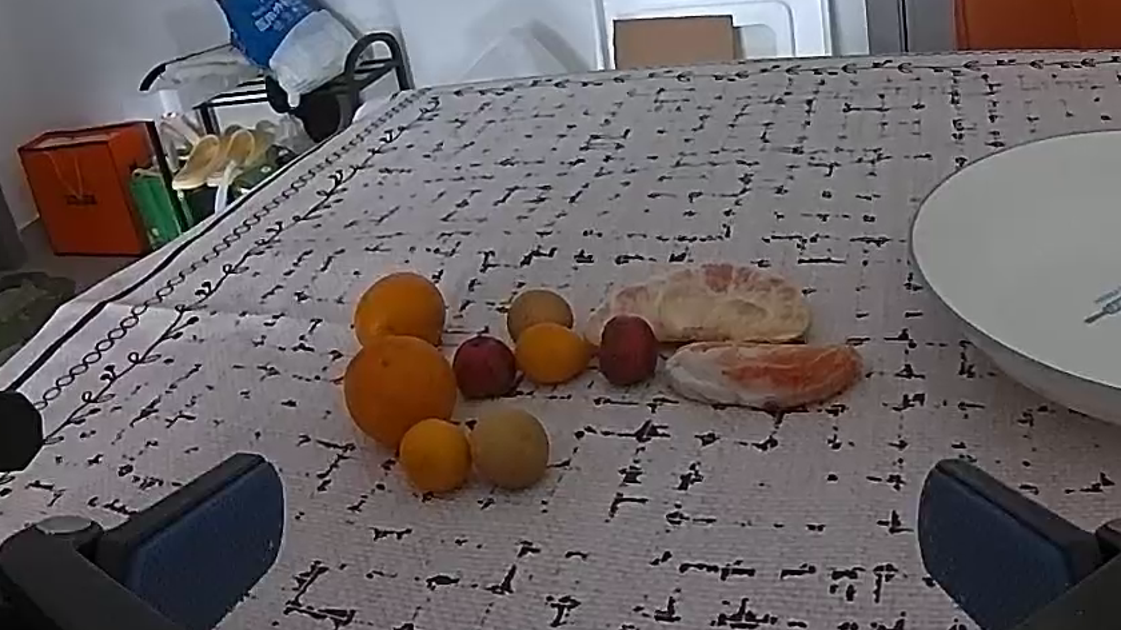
Q1. What depth does the camera see the yellow-brown round fruit at (541, 304) at, in m? Number only.
A1. 0.398

Q2. 0.02 meters of clearance, enough for the small orange fruit at (401, 383)? Write 1 for yes and 0 for no.
A2. 0

Q3. From the small orange fruit at (401, 383), how far is the small brownish round fruit at (511, 450), in m? Number only.
A3. 0.051

